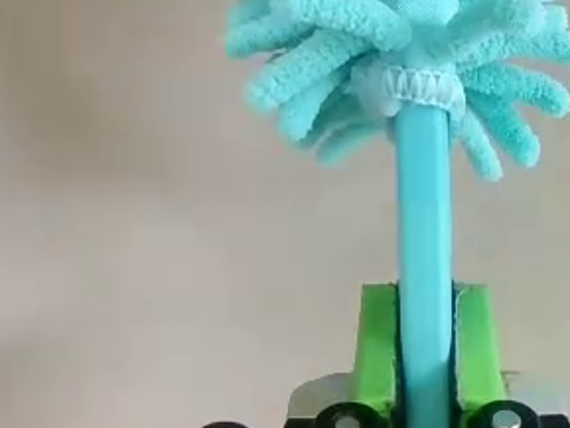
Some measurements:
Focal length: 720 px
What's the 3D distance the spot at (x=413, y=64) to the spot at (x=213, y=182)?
They're about 232 millimetres apart.
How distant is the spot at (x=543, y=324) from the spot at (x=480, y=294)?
Approximately 370 millimetres.
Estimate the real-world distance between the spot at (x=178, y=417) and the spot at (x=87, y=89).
My estimate is 156 millimetres.
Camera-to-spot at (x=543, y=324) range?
I'd estimate 476 millimetres.
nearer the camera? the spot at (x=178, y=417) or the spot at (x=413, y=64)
The spot at (x=413, y=64), it seems.
